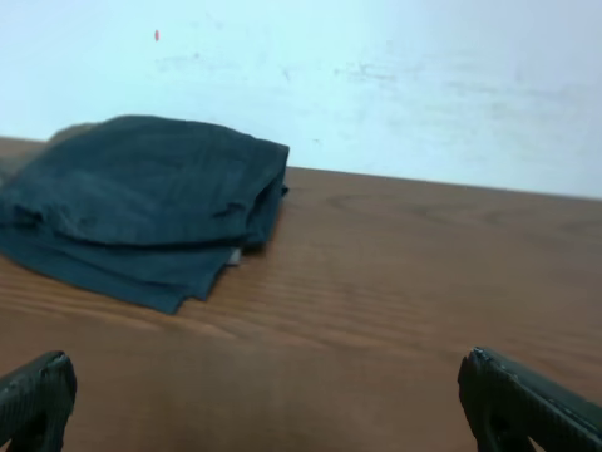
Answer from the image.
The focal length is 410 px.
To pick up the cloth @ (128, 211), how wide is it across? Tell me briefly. Best guess: 9.5 inches.
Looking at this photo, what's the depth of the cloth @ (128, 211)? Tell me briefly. Looks like 14.4 inches.
